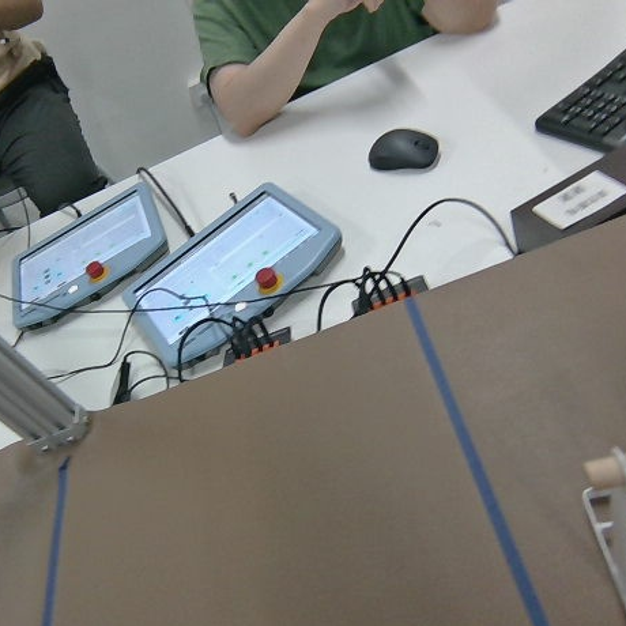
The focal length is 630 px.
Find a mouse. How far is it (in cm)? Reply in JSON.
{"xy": [400, 149], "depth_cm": 91.0}
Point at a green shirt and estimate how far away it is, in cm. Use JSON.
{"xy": [234, 27], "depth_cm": 118.3}
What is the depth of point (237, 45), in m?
1.17
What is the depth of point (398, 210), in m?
0.87
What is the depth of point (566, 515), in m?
0.44
